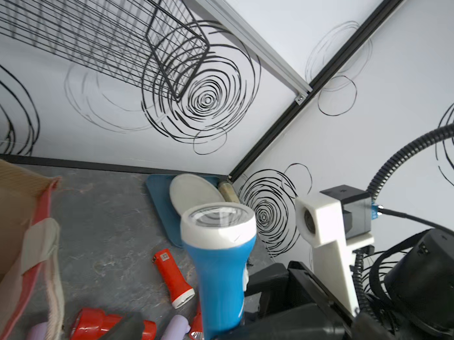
I'm the arm. In my wrist camera, how far is the blue flashlight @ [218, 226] above or below where I'm pointing? I need it in centimetres. A rough figure will do. Reply in plain English.
The blue flashlight is 2 cm up.
